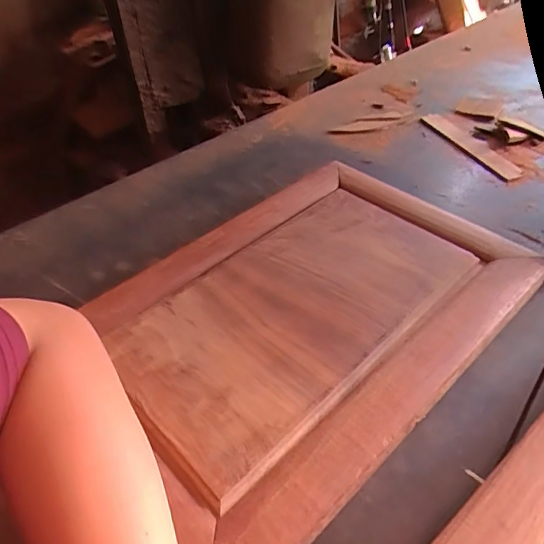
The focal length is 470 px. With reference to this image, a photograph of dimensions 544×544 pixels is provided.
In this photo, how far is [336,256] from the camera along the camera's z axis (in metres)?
0.404

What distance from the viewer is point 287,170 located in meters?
0.586

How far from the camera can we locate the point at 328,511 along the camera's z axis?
0.873ft

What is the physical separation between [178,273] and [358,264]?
153 mm

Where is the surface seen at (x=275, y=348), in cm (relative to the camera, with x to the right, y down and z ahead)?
(0.2, 5.5, 33.3)

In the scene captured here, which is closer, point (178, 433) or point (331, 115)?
point (178, 433)

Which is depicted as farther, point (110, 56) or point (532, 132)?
point (110, 56)

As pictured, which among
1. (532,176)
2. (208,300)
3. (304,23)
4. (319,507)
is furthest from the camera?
(304,23)

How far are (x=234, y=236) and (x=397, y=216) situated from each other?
16.0 cm

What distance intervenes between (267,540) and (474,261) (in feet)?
0.928

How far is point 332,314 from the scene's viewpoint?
357 mm

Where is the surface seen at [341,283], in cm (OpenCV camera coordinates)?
(5.7, 1.0, 38.3)

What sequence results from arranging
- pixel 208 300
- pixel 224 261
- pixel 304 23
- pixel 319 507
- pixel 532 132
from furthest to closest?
pixel 304 23, pixel 532 132, pixel 224 261, pixel 208 300, pixel 319 507

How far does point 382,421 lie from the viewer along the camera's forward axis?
0.973 feet

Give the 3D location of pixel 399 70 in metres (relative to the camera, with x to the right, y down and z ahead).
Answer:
(0.215, -0.341, 0.788)

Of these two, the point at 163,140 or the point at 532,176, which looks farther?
the point at 163,140

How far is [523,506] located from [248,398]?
6.62 inches

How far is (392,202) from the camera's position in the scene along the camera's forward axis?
18.39 inches

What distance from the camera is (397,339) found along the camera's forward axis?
0.344m

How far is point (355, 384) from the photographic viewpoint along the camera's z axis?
1.047 ft

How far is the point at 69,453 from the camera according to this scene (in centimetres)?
22.5

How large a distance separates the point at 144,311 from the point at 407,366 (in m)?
0.206

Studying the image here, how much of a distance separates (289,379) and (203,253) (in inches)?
5.77
